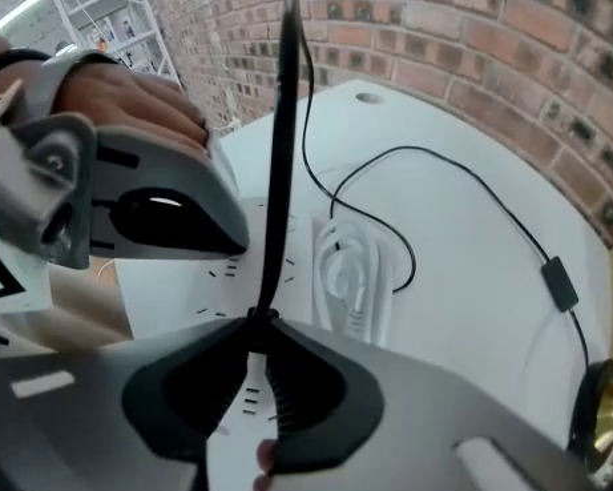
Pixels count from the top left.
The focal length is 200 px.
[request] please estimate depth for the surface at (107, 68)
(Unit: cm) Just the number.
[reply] 4.4
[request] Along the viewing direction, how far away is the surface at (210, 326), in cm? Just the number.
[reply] 9.5
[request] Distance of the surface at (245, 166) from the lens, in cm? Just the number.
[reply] 24.3
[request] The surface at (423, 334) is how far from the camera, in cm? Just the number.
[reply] 15.4
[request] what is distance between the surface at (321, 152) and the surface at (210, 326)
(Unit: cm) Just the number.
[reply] 24.5
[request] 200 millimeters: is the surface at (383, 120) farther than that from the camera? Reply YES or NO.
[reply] YES
